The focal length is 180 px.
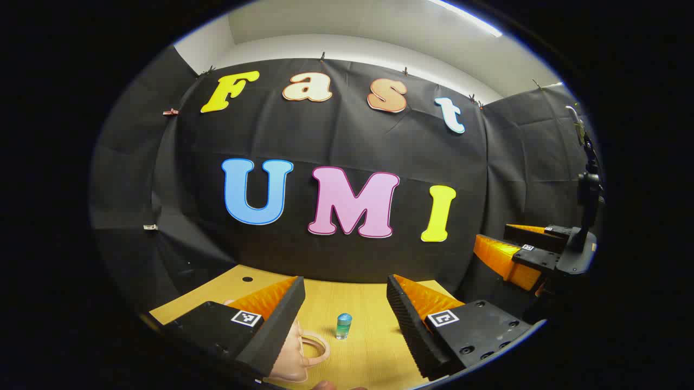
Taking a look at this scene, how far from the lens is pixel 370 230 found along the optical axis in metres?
0.74

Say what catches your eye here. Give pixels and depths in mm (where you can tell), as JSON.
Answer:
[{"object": "small blue-green bottle", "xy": [343, 326], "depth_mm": 369}, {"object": "wooden table", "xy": [368, 303], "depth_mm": 625}, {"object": "black cloth wall", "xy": [347, 254], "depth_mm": 751}, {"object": "pink suitcase", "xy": [295, 351]}]

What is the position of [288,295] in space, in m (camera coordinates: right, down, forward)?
(-0.044, 0.077, 0.101)

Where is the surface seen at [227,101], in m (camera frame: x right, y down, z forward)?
(-0.639, -0.573, 0.595)

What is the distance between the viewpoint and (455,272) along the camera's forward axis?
812 mm

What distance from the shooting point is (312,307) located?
56.0 centimetres

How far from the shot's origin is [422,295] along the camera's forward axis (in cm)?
9.8

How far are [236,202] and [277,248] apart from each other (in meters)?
0.30

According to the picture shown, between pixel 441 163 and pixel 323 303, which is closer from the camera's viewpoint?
pixel 323 303

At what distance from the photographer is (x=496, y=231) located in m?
0.74

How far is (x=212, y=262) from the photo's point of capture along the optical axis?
66.4 cm

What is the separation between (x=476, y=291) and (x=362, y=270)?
2.481 feet

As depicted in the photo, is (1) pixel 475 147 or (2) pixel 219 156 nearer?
(2) pixel 219 156

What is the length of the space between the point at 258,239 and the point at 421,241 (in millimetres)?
762

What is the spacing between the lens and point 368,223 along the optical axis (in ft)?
2.43

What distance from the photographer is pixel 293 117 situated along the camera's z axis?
0.68 metres

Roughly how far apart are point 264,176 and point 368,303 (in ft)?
2.48

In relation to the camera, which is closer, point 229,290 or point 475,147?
point 229,290
